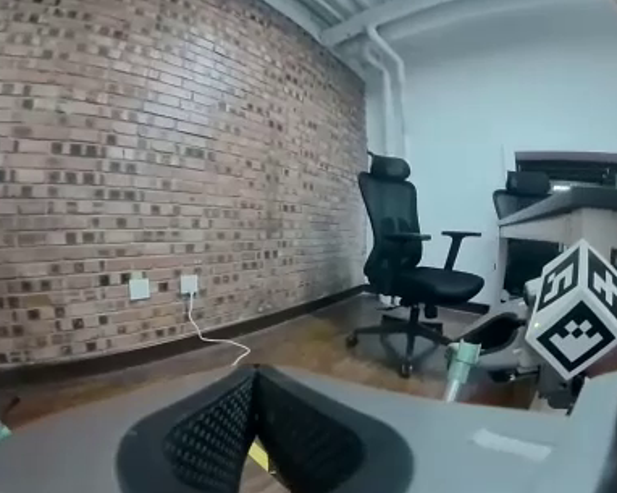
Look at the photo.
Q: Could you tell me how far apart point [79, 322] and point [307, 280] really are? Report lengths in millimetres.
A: 1496 millimetres
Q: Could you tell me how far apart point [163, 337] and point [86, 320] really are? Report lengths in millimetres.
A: 382 millimetres
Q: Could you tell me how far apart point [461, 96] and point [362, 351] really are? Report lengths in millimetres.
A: 2302 millimetres
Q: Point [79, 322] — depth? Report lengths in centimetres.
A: 70.2 centimetres
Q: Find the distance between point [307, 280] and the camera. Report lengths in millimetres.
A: 1883 millimetres
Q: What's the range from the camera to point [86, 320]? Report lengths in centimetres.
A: 72.5 centimetres
